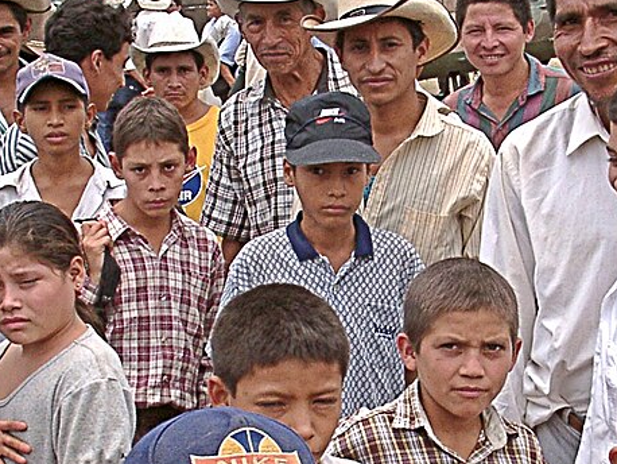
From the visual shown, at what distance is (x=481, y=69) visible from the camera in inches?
226

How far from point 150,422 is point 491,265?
49.4 inches

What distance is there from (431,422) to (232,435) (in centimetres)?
120

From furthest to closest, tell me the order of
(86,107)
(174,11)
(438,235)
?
(174,11) → (86,107) → (438,235)

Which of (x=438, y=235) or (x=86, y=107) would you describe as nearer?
(x=438, y=235)

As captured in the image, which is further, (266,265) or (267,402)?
(266,265)

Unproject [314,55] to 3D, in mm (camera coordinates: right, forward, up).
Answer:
(27, 5093, 672)

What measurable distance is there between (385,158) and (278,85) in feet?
2.56

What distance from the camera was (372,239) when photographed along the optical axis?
3.77m

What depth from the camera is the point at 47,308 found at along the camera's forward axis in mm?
3263

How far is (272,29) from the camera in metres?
4.94

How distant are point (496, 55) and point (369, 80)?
146 cm

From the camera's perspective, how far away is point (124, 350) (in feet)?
13.5

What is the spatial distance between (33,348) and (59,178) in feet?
5.01

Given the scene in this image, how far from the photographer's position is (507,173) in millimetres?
3527

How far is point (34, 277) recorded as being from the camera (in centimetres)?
329

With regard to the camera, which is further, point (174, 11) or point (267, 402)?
point (174, 11)

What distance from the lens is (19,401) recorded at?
3179 mm

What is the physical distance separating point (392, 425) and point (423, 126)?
4.79 ft

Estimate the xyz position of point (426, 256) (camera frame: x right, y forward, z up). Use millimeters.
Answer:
(374, 4137, -79)

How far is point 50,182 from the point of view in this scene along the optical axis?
15.5 ft

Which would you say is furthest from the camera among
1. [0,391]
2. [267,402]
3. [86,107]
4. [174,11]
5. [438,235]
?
[174,11]

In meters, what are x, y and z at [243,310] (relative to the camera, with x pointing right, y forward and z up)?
(-0.14, 2.90, -0.17)
